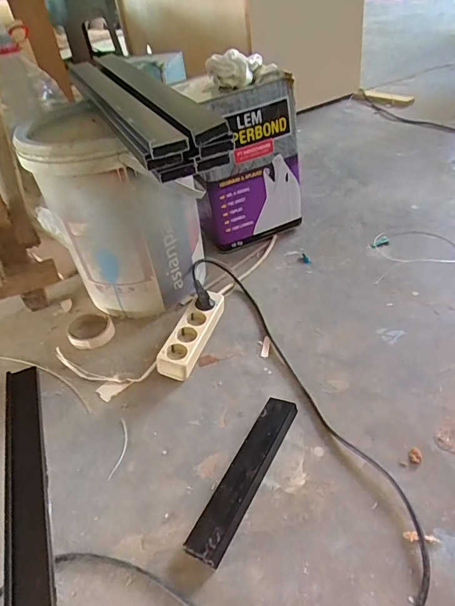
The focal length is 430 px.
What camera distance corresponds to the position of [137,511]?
0.589 meters

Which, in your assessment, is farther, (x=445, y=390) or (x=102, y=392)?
(x=102, y=392)

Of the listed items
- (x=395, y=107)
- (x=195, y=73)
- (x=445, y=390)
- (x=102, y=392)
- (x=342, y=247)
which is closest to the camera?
(x=445, y=390)

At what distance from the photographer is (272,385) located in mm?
728

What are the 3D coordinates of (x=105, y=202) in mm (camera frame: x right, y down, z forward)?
(-205, -171, 735)

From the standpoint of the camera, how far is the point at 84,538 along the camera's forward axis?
1.857 feet

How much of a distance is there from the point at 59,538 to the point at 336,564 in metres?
0.354

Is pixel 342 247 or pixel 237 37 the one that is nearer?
pixel 342 247

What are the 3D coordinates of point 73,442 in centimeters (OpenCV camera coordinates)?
(-24.3, 22.0, 68.6)

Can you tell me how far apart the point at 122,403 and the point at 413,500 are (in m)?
0.458

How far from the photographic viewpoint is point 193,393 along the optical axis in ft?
2.399

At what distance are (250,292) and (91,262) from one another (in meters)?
0.327

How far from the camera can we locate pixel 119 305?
2.918 ft

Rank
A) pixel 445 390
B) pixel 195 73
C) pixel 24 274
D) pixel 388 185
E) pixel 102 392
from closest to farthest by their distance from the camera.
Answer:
pixel 445 390 → pixel 102 392 → pixel 24 274 → pixel 388 185 → pixel 195 73

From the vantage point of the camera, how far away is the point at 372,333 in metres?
0.785

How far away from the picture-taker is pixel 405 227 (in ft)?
3.325

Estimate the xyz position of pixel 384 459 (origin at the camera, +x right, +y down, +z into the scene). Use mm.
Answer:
(216, 215, 597)

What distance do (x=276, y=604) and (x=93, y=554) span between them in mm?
233

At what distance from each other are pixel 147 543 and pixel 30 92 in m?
1.331

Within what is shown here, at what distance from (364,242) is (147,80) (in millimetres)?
590

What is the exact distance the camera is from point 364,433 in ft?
2.081

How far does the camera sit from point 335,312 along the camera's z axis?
2.740 feet
